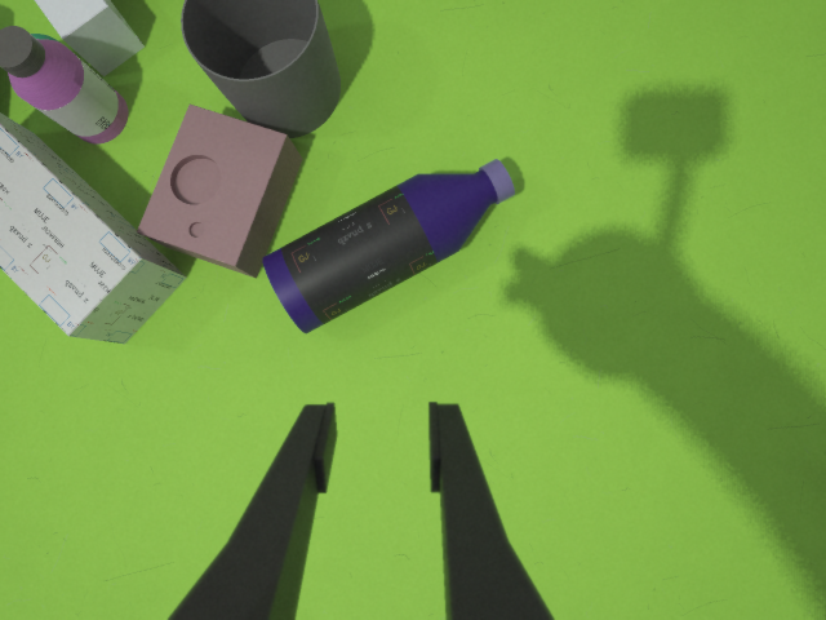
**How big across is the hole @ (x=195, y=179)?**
About 4 cm.

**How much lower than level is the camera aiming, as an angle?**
About 81°.

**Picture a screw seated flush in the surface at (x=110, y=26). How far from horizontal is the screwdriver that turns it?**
About 0°.

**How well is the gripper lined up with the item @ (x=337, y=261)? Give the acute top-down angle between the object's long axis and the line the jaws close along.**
About 28°.

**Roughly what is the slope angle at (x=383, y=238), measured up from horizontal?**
About 11°.

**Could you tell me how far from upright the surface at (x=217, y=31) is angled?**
About 2°.

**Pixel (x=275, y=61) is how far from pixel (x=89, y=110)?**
About 15 cm.

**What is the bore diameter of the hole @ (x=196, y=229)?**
About 1 cm.

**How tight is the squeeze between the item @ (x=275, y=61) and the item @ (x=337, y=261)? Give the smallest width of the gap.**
About 9 cm.

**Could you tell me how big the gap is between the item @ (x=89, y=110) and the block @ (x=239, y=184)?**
About 7 cm.

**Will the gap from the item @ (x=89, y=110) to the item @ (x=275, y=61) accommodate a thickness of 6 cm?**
Yes.

